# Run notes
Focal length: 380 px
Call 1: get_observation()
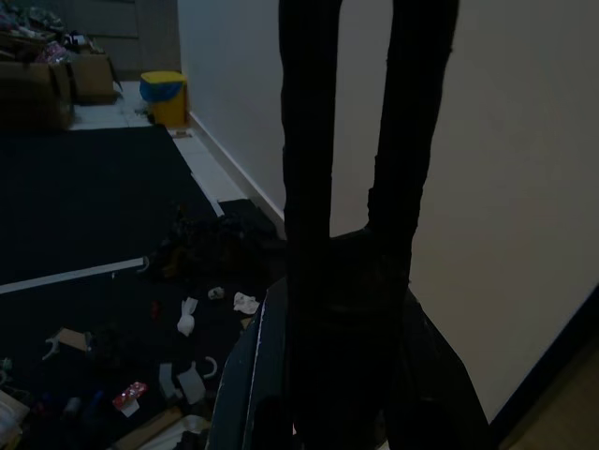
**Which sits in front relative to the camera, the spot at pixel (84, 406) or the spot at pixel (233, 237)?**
spot at pixel (84, 406)

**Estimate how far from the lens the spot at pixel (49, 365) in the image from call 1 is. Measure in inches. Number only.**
34

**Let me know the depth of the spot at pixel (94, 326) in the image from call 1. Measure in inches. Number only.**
38

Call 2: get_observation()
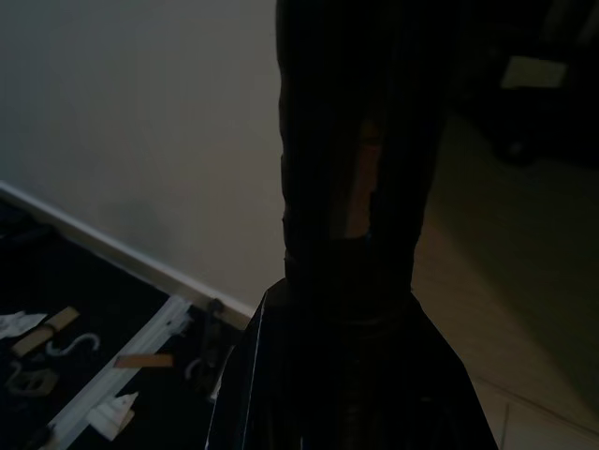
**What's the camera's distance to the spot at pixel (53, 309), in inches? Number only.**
35

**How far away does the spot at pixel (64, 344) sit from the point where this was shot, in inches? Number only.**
33

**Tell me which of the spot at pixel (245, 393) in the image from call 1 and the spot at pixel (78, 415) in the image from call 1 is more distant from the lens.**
spot at pixel (78, 415) in the image from call 1

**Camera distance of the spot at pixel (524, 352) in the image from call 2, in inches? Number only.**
33

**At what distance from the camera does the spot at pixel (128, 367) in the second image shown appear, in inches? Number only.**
31

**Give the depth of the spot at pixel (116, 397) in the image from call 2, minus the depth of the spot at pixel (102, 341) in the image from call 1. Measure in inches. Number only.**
-5

